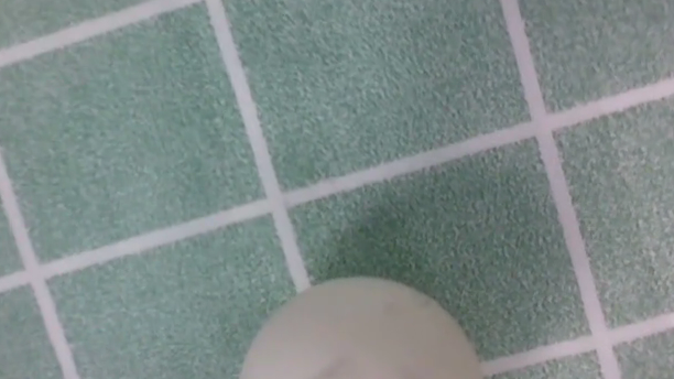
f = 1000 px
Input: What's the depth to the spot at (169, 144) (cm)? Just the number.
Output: 17.7
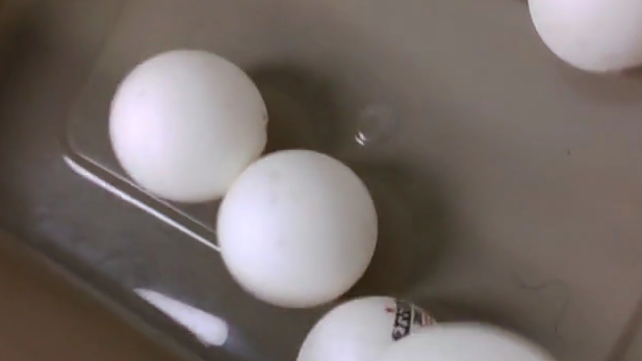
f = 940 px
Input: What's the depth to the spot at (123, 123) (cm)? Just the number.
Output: 24.7
